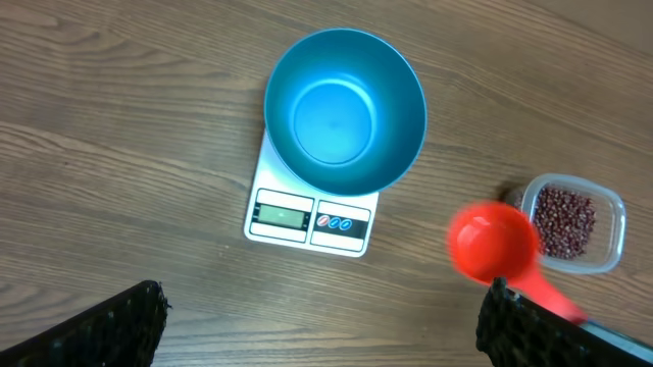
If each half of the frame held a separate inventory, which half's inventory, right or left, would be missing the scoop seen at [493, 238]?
left

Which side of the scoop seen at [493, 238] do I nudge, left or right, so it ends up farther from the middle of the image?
left

